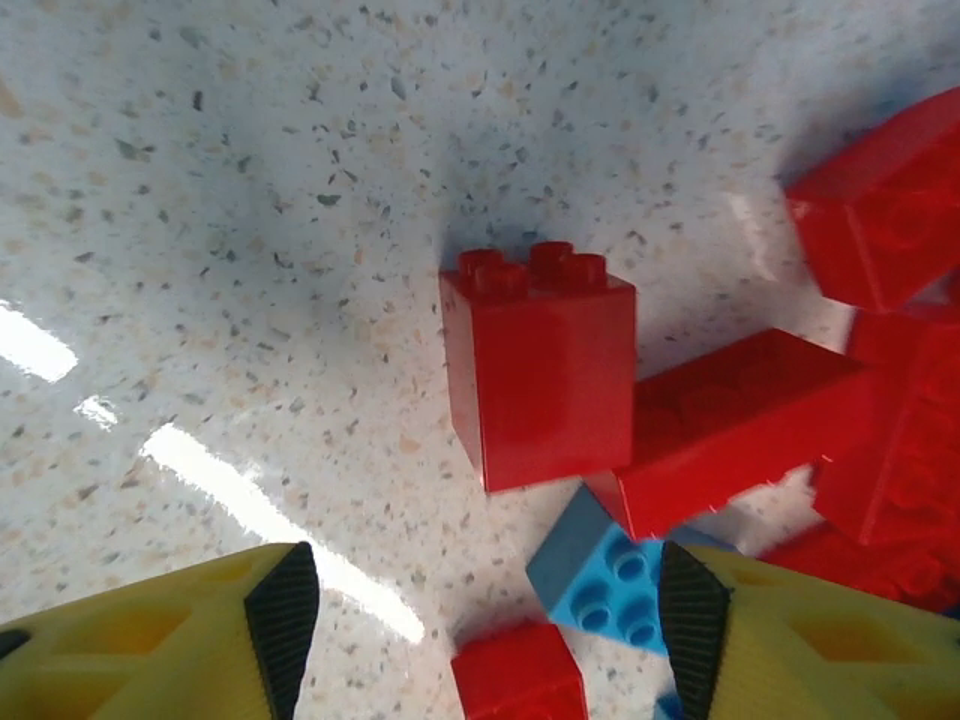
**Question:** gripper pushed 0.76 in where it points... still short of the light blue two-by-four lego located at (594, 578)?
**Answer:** Yes.

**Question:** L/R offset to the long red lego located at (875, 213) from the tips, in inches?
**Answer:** Right by 3.3 in.

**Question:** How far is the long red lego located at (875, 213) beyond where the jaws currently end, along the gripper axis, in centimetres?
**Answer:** 6.0 cm.

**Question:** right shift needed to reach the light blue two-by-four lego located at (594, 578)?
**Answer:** Yes.

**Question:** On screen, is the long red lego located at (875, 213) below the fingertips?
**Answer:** No.

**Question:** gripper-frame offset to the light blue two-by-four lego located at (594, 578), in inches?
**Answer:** Right by 1.0 in, down by 1.6 in and forward by 1.5 in.

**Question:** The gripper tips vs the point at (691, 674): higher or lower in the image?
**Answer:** Higher.

